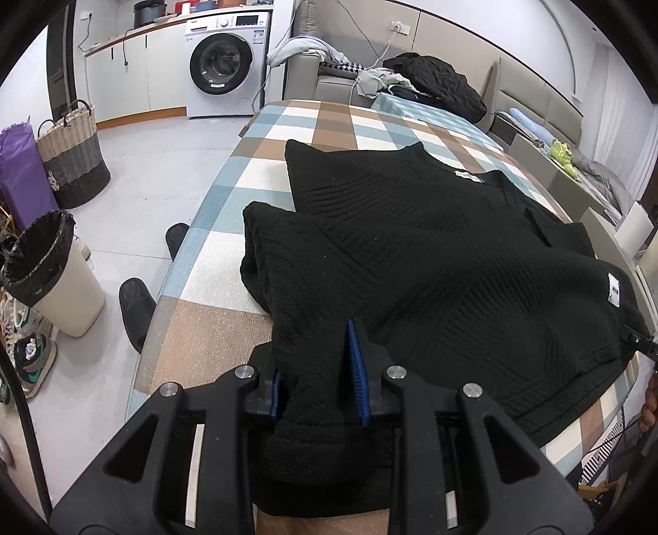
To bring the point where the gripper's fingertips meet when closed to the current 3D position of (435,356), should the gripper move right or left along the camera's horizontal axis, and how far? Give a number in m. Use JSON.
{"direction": "right", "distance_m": 0.070}

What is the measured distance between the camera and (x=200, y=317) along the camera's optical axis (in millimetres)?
156

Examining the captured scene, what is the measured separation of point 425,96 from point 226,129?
1646 millimetres

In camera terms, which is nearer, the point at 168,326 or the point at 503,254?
the point at 168,326

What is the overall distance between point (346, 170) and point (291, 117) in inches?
11.29

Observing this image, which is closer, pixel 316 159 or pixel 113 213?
pixel 316 159

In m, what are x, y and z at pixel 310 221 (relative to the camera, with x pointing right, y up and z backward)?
(-0.006, 0.028, -0.184)

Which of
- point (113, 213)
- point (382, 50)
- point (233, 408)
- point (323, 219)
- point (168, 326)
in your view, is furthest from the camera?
point (382, 50)

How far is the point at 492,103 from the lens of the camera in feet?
7.097

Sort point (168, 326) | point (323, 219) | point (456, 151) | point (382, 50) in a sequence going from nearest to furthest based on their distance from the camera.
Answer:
point (168, 326) → point (323, 219) → point (456, 151) → point (382, 50)

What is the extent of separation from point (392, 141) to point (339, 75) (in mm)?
1902

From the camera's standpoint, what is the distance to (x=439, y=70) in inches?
64.30

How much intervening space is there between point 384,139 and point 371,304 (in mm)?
385

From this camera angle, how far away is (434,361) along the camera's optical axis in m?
0.130

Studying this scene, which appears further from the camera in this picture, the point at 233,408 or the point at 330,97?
the point at 330,97

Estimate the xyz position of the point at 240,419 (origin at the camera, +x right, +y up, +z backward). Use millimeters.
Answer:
(-20, -41, -54)

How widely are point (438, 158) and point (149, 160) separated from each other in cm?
175.7

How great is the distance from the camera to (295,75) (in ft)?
5.100

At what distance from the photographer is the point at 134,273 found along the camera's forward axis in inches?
30.63

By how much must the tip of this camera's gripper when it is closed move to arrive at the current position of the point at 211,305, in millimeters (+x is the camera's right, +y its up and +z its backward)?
(-74, 3, -32)

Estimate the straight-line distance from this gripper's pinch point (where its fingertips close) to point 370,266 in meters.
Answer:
0.060

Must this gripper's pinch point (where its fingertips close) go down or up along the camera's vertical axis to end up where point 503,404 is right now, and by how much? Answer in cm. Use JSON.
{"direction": "down", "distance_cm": 5.8}

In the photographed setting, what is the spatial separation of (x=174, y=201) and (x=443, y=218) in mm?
1229

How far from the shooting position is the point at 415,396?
61mm

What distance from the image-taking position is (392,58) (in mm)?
1823

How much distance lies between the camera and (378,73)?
1545 millimetres

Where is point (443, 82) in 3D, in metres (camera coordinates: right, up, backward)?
(1.088, 1.553, -1.620)
